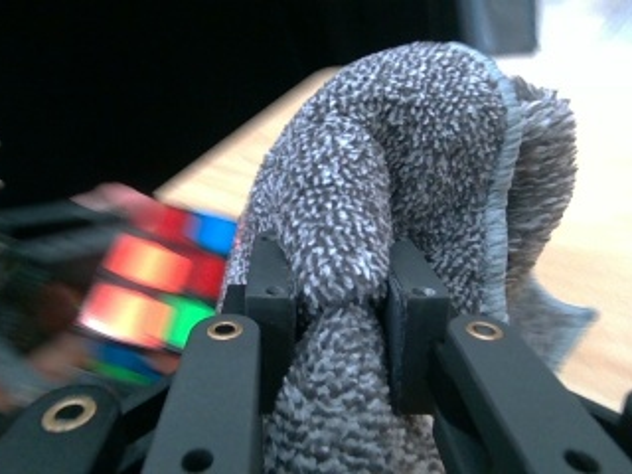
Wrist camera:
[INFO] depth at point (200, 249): 17.9 centimetres.
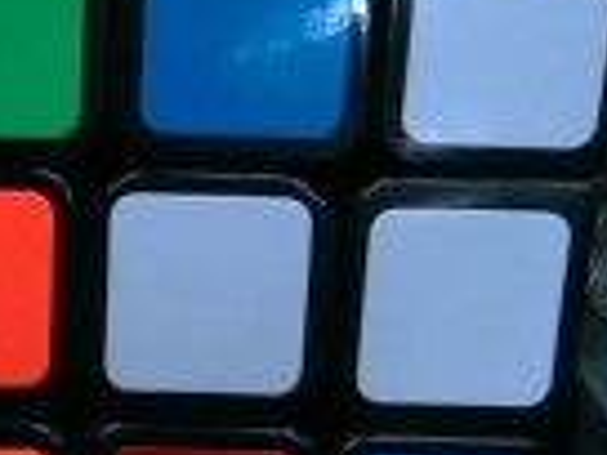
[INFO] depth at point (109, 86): 7.6 centimetres.
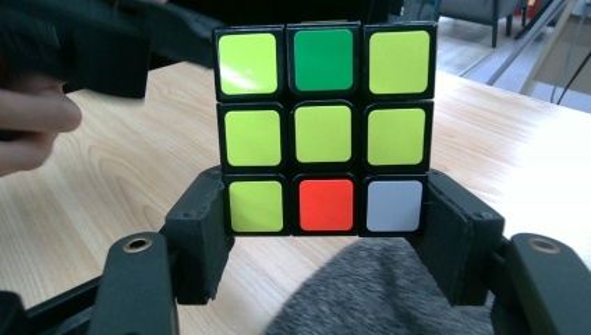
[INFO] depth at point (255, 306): 18.3 centimetres.
